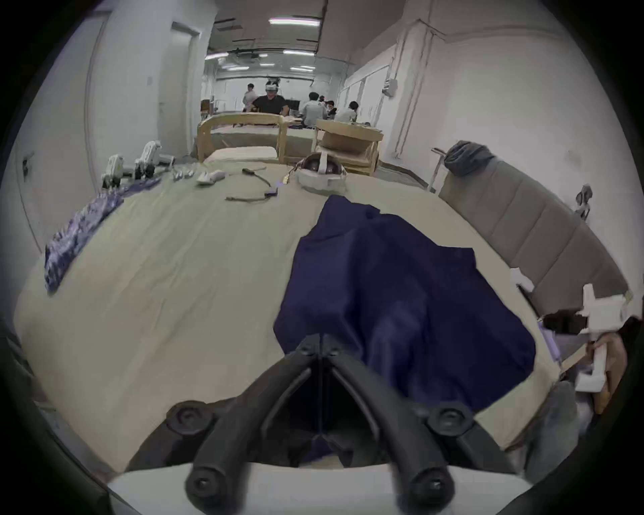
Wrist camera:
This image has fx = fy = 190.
* **pixel (190, 119) z distance from camera:** 7.1 ft
* **pixel (453, 174) depth (from camera):** 2.8 ft
* **pixel (181, 121) camera depth:** 6.5 ft
* **pixel (428, 137) or pixel (235, 330) farther away:** Pixel (428, 137)
